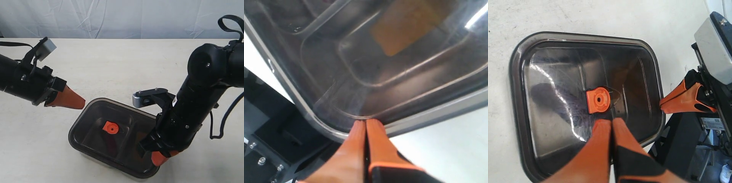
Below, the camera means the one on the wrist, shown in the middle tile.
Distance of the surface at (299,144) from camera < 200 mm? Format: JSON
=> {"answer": false}
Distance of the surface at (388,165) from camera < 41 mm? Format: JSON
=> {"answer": false}
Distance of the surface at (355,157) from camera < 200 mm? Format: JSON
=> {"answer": true}
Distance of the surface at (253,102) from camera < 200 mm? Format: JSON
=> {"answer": false}
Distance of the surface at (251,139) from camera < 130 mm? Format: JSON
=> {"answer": false}
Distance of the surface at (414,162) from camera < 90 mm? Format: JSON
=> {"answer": false}
